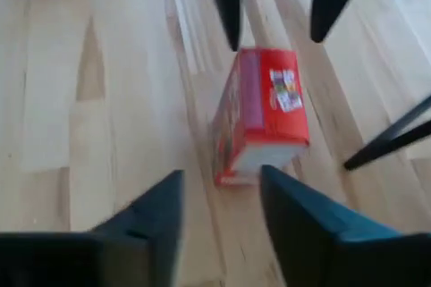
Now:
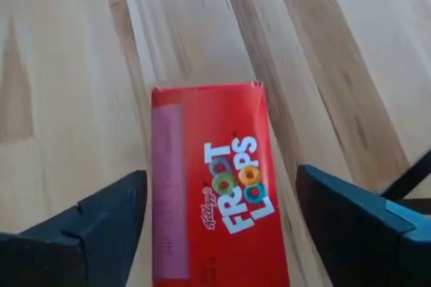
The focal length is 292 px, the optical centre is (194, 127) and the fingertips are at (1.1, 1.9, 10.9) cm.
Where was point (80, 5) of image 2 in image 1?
[143, 14]
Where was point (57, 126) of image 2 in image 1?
[124, 92]
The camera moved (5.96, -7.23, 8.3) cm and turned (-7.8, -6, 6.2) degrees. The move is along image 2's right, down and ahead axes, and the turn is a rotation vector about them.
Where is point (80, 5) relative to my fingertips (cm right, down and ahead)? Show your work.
Same point in image 1: (143, 14)
Lens distortion: small
With the camera's turn undone = (143, 14) rotated by (7.8, 6, -6.2) degrees = (157, -27)
Parallax in x = 157 − 80 = 77 px
Pixels from centre = 157 − 194 = -37 px
Depth = (focal length × move right − pixels from centre × move ahead) ÷ parallax = (292 × 5.96 − (-37) × 8.3) ÷ 77 = (1740.32 − (-307.1)) ÷ 77 = 2047.42 ÷ 77 = 26.6 cm
Right of the camera ≈ -10.6 cm
Down from the camera ≈ -11.2 cm
Offset = (right, down, depth) − fingertips = (-10.6, -11.2, 26.6) − (1.1, 1.9, 10.9) = (-11.7, -13.1, 15.7) cm
Between the fingers? no
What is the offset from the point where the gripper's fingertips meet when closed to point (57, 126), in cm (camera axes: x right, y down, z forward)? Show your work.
Same point in image 1: (124, 92)
Lens distortion: small
With the camera's turn undone = (124, 92) rotated by (7.8, 6, -6.2) degrees = (149, 58)
Parallax in x = 149 − 57 = 92 px
Pixels from centre = 149 − 194 = -45 px
Depth = (focal length × move right − pixels from centre × move ahead) ÷ parallax = (292 × 5.96 − (-45) × 8.3) ÷ 92 = (1740.32 − (-373.5)) ÷ 92 = 2113.82 ÷ 92 = 23.0 cm
Right of the camera = (x − centre x) × depth ÷ focal length = (57 − 194) × 23.0 ÷ 292 = -10.8 cm
Down from the camera = (y − centre y) × depth ÷ focal length = (126 − 127) × 23.0 ÷ 292 = -0.1 cm
Offset = (right, down, depth) − fingertips = (-10.8, -0.1, 23.0) − (1.1, 1.9, 10.9) = (-11.9, -2.0, 12.1) cm
Between the fingers? no
